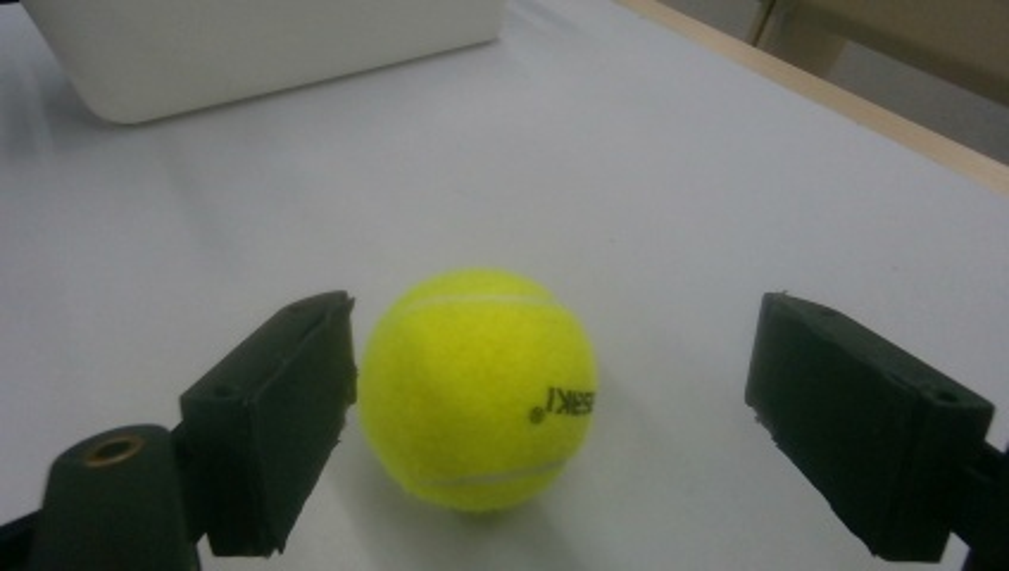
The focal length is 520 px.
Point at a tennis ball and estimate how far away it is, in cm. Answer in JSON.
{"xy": [477, 386], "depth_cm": 11.7}
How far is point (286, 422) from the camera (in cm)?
7.0
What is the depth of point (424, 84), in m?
0.33
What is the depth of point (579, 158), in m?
0.29
